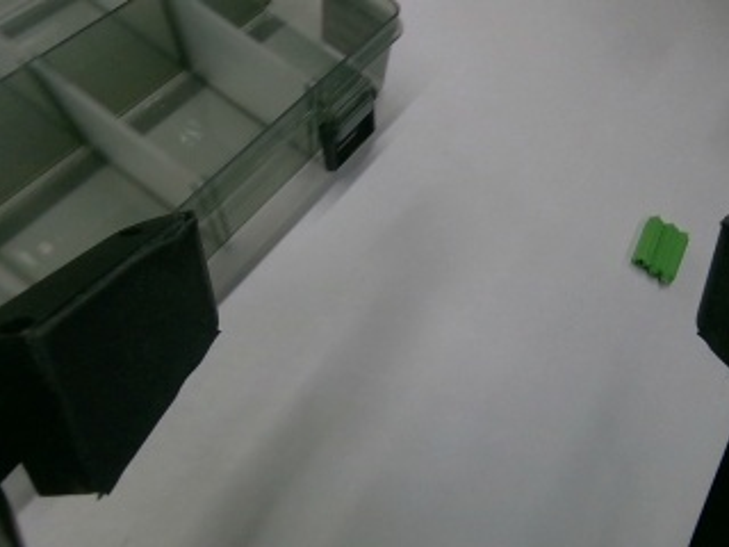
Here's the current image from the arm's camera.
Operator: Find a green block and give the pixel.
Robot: 657,249
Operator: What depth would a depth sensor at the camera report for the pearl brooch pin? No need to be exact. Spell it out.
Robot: No pearl brooch pin in this image.
